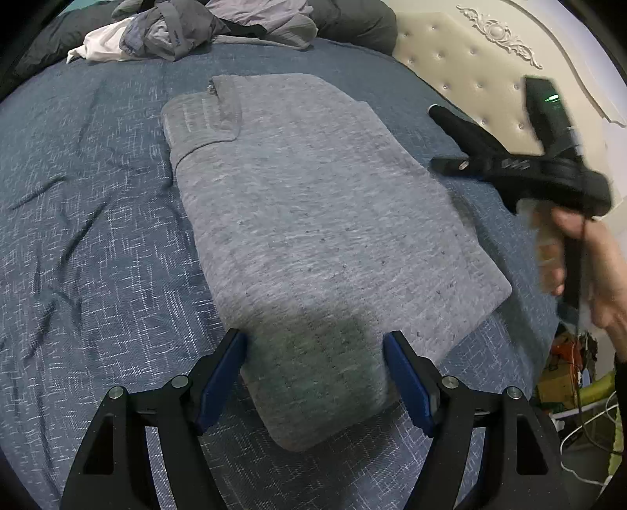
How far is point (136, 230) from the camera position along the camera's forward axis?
0.139 metres

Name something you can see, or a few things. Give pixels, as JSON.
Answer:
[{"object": "blue bedspread", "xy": [90, 235]}]

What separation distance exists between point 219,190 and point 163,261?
61 mm

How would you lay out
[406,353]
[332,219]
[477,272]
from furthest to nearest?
[477,272] → [332,219] → [406,353]

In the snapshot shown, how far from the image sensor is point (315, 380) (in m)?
0.102

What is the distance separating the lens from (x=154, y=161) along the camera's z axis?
0.161 metres

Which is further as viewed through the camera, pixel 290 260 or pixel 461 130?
pixel 461 130

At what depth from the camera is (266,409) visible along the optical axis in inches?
3.82

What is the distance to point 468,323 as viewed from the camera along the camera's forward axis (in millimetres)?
153

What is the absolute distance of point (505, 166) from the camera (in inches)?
4.66

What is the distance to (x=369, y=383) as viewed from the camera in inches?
4.19

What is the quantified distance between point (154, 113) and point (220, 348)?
26.6cm

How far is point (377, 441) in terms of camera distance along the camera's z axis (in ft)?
0.404

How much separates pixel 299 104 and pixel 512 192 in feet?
1.477

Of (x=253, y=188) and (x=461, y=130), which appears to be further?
(x=461, y=130)

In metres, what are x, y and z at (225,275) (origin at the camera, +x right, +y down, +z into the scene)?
(-0.046, 0.007, 0.117)

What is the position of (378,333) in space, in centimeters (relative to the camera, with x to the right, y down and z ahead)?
(3.4, 3.8, 12.1)

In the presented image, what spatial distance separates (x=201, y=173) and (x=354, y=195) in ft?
0.375
